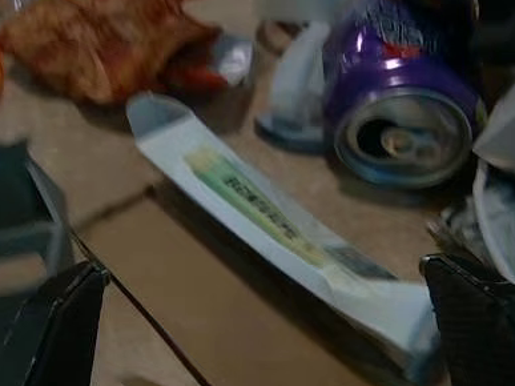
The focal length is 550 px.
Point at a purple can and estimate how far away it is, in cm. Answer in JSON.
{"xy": [402, 116], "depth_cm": 21.5}
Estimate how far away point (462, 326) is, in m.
0.092
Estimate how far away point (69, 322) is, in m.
0.083
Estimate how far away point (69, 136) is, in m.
0.281
